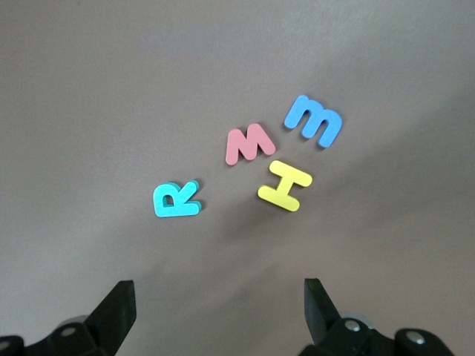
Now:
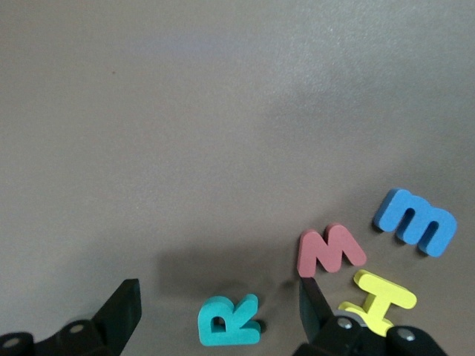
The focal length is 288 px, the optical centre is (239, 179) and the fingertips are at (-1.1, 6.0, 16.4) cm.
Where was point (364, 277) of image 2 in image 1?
[273, 163]
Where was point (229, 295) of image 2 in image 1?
[177, 181]
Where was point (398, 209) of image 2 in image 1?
[298, 110]
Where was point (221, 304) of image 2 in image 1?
[170, 186]
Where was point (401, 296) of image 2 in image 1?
[300, 177]
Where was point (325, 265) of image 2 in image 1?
[245, 154]
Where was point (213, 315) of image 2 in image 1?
[164, 194]
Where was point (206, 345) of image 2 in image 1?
[160, 216]
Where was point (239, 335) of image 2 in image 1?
[183, 208]
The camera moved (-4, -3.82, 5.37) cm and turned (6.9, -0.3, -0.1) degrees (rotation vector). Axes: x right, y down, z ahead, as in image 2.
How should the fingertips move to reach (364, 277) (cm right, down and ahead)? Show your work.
In image 1: (273, 163)
Lens distortion: small
With the camera's turn undone = (273, 163) rotated by (-6.9, 0.3, 0.1) degrees = (275, 198)
Disparity in x = 275 - 364 = -89 px
Pixels from centre = 275 - 239 = 36 px
Depth = (focal length × move right - pixels from centre × move ahead) / disparity = (288 × (-4) - 36 × 5.37) / (-89) = (-1152 - 193.32) / (-89) = -1345.32 / (-89) = 15.1 cm
Right of the camera = (x - centre x) × depth / focal length = (364 - 239) × 15.1 / 288 = 6.6 cm
Down from the camera = (y - centre y) × depth / focal length = (277 - 179) × 15.1 / 288 = 5.1 cm
From the fingertips = (right, down, depth) - fingertips = (6.6, 5.1, 15.1) - (-1.1, 6.0, 16.4) = (7.7, -0.9, -1.3) cm
Between the fingers? no
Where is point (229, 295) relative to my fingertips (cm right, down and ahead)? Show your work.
In image 1: (177, 181)
Lens distortion: small
With the camera's turn undone = (177, 181) rotated by (-6.9, 0.3, 0.1) degrees = (178, 216)
Disparity in y = 216 - 295 = -79 px
Pixels from centre = 216 - 179 = 37 px
Depth = (focal length × move down - pixels from centre × move ahead) / disparity = (288 × (-3.82) - 37 × 5.37) / (-79) = (-1100.16 - 198.69) / (-79) = -1298.85 / (-79) = 16.4 cm
Right of the camera = (x - centre x) × depth / focal length = (229 - 239) × 16.4 / 288 = -0.6 cm
Down from the camera = (y - centre y) × depth / focal length = (295 - 179) × 16.4 / 288 = 6.6 cm
From the fingertips = (right, down, depth) - fingertips = (-0.6, 6.6, 16.4) - (-1.1, 6.0, 16.4) = (0.5, 0.6, 0.0) cm
Between the fingers? yes
